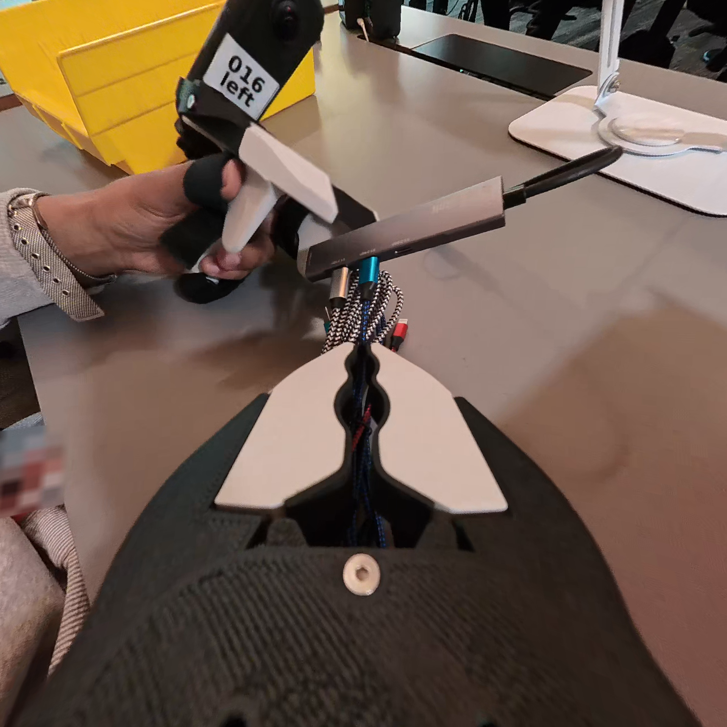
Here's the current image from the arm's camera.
> The point at (402, 410) is how far from the camera?
a) 9.1 centimeters
b) 4.0 centimeters
c) 13.7 centimeters
d) 6.0 centimeters
a
> How far off is the point at (77, 411) from the point at (446, 46)?
a) 67.9 centimeters
b) 206.0 centimeters
c) 142.3 centimeters
d) 98.3 centimeters
a
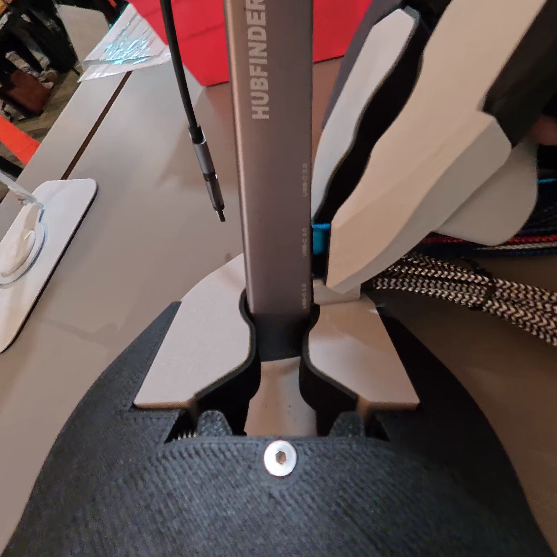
> The point at (399, 146) is how far from the camera?
a) 14.2 centimeters
b) 29.9 centimeters
c) 62.7 centimeters
d) 6.8 centimeters
d
> How far off is the point at (506, 382) from the point at (206, 241)?
a) 2.4 centimeters
b) 5.0 centimeters
c) 20.8 centimeters
d) 10.1 centimeters
c
